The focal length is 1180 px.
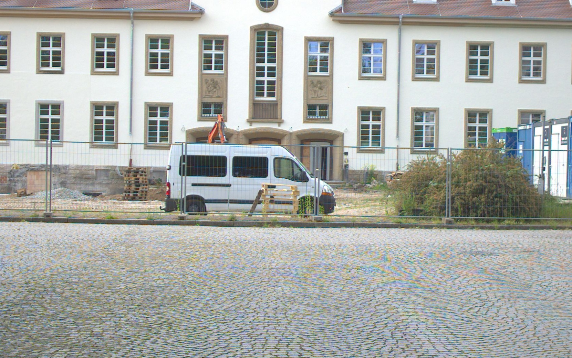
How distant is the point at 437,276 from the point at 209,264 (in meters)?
3.29

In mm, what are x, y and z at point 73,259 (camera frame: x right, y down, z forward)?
(-3180, 1189, 17705)

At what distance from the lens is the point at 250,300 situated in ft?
41.8

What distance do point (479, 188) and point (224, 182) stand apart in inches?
335

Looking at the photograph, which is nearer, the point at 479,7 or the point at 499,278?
the point at 499,278

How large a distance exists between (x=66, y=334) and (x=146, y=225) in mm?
15579

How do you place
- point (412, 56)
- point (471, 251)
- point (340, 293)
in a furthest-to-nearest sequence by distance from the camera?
point (412, 56) → point (471, 251) → point (340, 293)

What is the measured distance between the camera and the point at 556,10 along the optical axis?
64997 millimetres

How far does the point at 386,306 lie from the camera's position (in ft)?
40.8

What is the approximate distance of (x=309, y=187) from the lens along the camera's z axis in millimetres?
33499

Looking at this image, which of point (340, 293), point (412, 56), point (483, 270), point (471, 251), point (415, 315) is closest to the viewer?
point (415, 315)

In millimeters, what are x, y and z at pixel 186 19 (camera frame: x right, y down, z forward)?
(-5454, -8682, 64895)

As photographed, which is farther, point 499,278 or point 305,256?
point 305,256

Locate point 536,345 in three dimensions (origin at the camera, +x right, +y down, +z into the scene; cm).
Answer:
(214, 141, 1007)

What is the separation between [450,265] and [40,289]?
6.59 m

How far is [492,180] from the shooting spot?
3213 centimetres

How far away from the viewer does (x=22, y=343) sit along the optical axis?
9.94 m

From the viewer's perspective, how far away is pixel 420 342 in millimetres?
9991

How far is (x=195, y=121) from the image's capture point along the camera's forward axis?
65016 mm

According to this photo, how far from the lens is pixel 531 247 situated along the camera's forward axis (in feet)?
70.3

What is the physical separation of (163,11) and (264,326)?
55.4m

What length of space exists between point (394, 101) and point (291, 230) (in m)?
40.2

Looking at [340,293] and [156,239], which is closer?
[340,293]
